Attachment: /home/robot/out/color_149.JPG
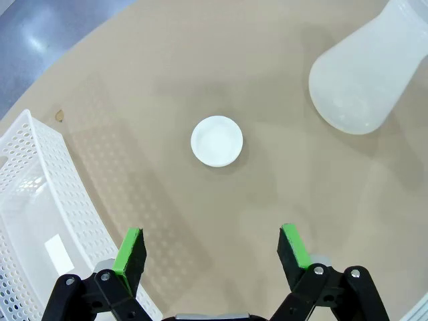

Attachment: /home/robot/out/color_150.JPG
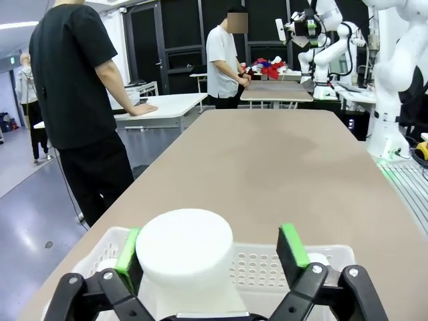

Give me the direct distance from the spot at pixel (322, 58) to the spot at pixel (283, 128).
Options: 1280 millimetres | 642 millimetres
1280 millimetres
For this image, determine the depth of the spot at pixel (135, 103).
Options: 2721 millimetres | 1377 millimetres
1377 millimetres
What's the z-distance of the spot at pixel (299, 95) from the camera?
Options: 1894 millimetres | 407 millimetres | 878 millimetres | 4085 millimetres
1894 millimetres
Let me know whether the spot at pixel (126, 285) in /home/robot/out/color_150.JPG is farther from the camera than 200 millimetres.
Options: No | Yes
No
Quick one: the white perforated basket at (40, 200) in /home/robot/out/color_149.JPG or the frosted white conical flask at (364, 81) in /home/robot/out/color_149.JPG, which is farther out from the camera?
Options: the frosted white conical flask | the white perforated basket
the white perforated basket
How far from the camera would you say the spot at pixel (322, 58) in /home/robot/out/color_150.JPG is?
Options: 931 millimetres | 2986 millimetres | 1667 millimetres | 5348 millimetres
1667 millimetres
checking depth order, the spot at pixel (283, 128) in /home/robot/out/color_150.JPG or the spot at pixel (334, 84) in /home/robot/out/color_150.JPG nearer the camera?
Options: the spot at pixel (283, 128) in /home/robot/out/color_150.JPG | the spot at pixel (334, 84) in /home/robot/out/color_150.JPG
the spot at pixel (283, 128) in /home/robot/out/color_150.JPG
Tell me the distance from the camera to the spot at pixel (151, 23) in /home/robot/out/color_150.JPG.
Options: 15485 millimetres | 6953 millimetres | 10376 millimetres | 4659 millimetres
4659 millimetres
